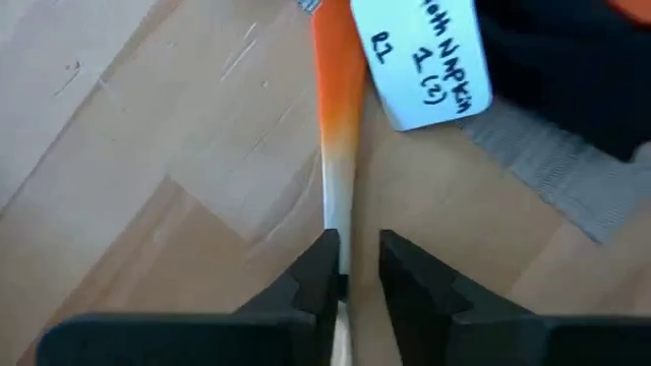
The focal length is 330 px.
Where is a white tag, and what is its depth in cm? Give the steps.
Location: (419, 34)
Opposite edges: (370, 66), (481, 44)
Size in pixels = √((481 − 370)² + (66 − 44)²) = 113 px
Actual size ≈ 3.4 cm
Distance = focal length × actual size / size in pixels = 330 × 3.4 / 113 = 9.9 cm
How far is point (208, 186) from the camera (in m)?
0.126
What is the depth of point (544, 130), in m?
0.117
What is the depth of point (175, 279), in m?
0.126
